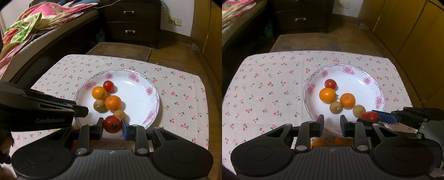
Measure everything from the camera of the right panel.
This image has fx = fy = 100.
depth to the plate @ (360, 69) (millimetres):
264
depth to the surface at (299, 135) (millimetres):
76
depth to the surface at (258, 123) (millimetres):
180
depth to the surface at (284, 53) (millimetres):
299
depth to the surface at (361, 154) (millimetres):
54
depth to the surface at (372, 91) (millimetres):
253
